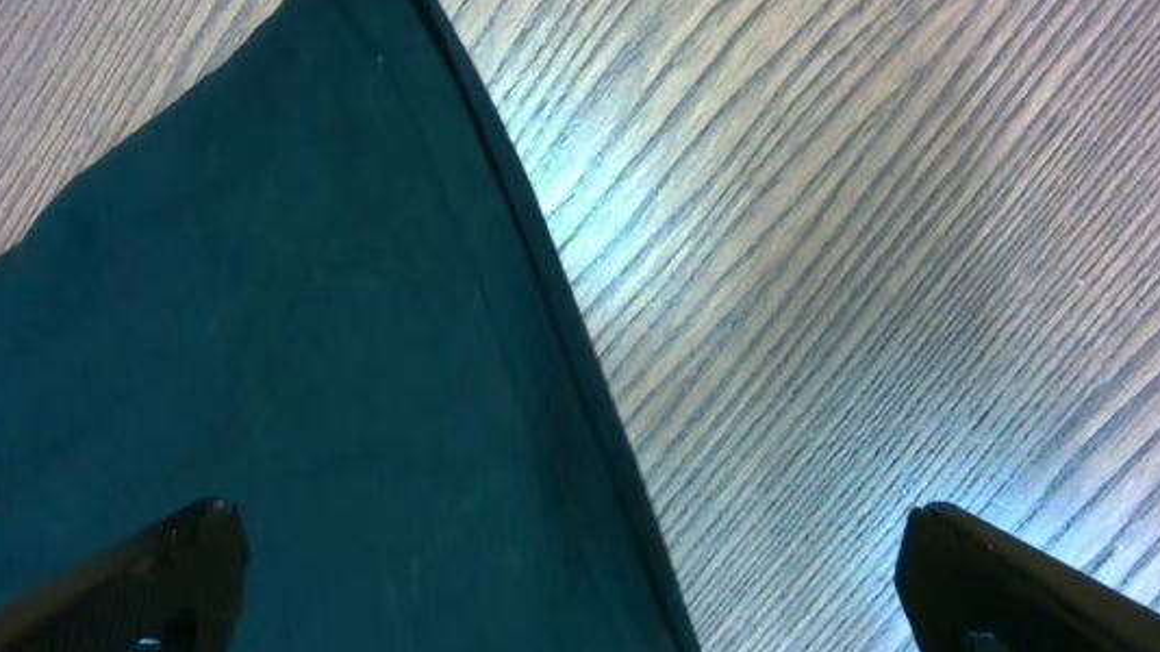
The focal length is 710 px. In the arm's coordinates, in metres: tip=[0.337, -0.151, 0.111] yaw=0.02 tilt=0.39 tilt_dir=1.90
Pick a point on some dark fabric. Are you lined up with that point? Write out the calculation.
Dark fabric: at (270, 327)
Going straight down, the gripper lands at: (621, 373)
Error right in the picture ~ -0.113 m
Error up in the picture ~ 0.012 m
Picture right, in the arm's axes = (cos(yaw), sin(yaw)) = (cos(0.02), sin(0.02)) = (1.000, 0.020)
Picture up, in the arm's axes = (-sin(yaw), cos(yaw)) = (-0.020, 1.000)
Move = error right * picture right + error up * picture up = -0.113 * (1.000, 0.020) + 0.012 * (-0.020, 1.000) = (-0.113, 0.010) m
Target = tip + move = (0.337, -0.151) + (-0.113, 0.010) = (0.224, -0.141) m
Length of the move = sqrt((-0.113)**2 + 0.010**2) = 0.113 m
Lined up (within 0.02 m)? 0.113 >= 0.02, so no
